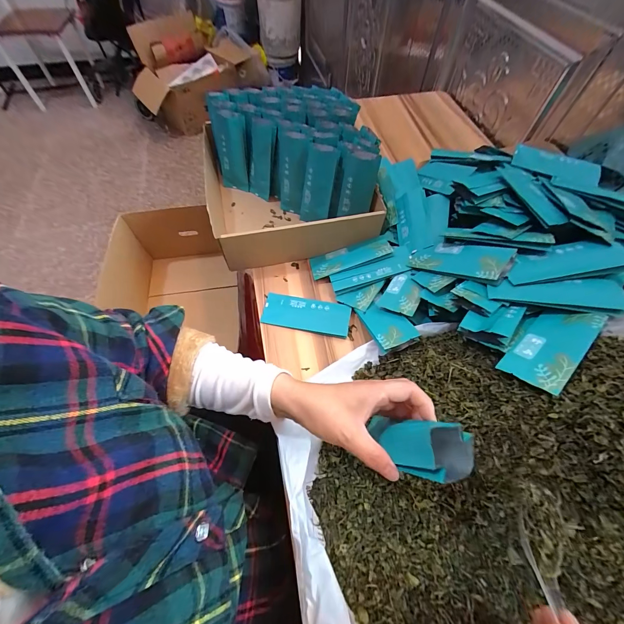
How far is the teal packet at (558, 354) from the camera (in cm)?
32.0
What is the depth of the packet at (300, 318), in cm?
45.8
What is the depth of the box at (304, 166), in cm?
52.7
